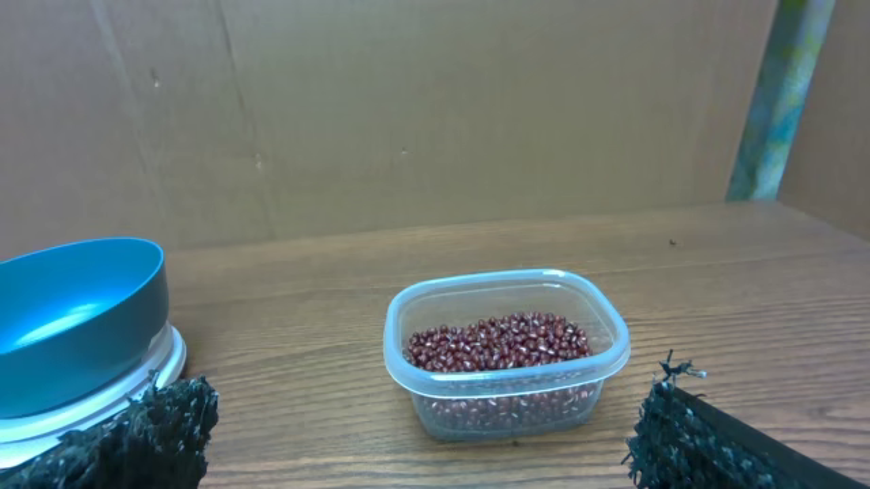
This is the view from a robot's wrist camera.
If the white scale seen at <31, 432> were slid straight up to the top edge of the photo, would it still be in the left half?
1. yes
2. no
Answer: 1.
Would the white scale seen at <31, 432> appear on the right or left if this photo were shown unmirrored?
1. right
2. left
Answer: 2.
